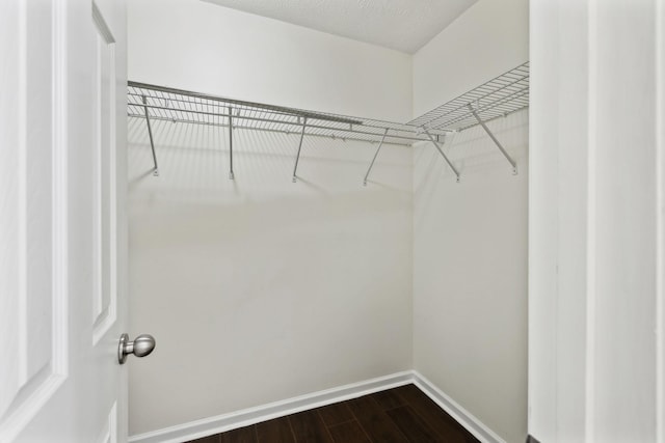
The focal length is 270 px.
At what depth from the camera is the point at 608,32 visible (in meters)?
0.29

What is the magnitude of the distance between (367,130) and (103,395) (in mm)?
1810

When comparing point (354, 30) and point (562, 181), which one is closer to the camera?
point (562, 181)

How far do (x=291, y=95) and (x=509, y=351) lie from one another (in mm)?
1891

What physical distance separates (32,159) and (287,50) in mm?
1704

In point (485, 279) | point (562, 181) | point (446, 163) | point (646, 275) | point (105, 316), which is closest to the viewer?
point (646, 275)

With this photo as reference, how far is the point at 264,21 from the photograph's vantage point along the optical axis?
1.62m

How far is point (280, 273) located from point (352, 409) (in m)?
0.99

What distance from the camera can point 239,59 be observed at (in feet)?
5.17

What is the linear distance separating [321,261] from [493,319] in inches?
40.6

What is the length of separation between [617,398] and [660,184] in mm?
229

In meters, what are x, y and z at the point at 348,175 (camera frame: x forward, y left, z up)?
(1.85, -0.11, 0.32)

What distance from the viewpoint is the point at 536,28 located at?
37cm

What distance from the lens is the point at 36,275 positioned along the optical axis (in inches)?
12.3

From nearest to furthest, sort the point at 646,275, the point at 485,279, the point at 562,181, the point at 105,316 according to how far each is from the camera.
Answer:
1. the point at 646,275
2. the point at 562,181
3. the point at 105,316
4. the point at 485,279

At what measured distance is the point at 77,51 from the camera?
0.41 meters

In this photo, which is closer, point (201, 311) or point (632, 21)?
point (632, 21)

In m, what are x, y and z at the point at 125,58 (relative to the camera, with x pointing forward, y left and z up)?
(0.69, 0.54, 0.42)

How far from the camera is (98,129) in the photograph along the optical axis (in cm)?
51

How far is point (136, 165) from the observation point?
140 cm

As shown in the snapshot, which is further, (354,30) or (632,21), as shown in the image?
(354,30)

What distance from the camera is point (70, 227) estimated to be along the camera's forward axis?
1.26 feet

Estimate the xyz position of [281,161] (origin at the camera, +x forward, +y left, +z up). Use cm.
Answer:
(169, 33, 38)
